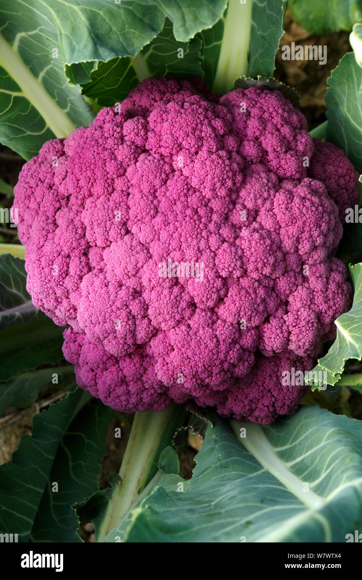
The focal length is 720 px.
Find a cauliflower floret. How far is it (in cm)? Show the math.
Location: (189, 246)
Opposite edges: (131, 91), (254, 420)
Size in pixels = sqrt((254 - 131)**2 + (420 - 91)**2) = 351 px
Real size ~ 18.3 cm
Distance = focal length * real size / size in pixels = 720 * 18.3 / 351 = 37.5 cm
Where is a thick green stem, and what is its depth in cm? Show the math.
Location: (140, 460)
Opposite edges: (99, 540), (174, 404)
Size in pixels = sqrt((174 - 99)**2 + (540 - 404)**2) = 155 px
Real size ~ 9.2 cm
Distance = focal length * real size / size in pixels = 720 * 9.2 / 155 = 42.7 cm
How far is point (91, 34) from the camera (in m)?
0.345
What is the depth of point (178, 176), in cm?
36.8
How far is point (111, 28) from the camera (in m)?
0.346
